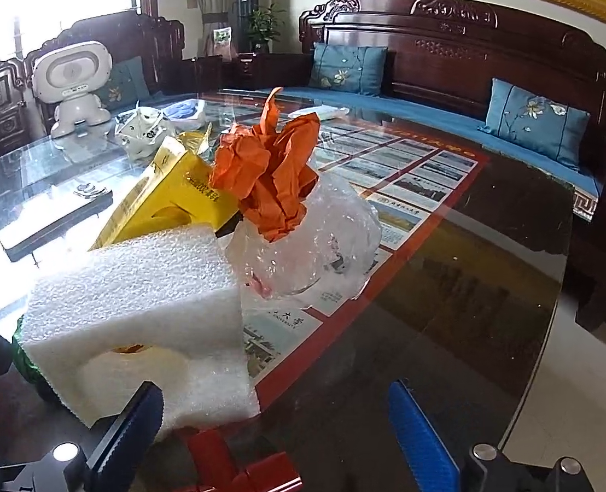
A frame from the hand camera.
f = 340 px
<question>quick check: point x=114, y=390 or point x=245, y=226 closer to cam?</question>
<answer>point x=114, y=390</answer>
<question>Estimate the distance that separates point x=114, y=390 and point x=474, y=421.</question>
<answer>0.183 meters</answer>
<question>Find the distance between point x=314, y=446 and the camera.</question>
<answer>0.141 meters</answer>
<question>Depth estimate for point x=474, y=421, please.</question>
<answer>0.151 meters</answer>
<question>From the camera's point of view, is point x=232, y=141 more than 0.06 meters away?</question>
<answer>yep</answer>
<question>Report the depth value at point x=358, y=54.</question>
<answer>1.724 meters</answer>
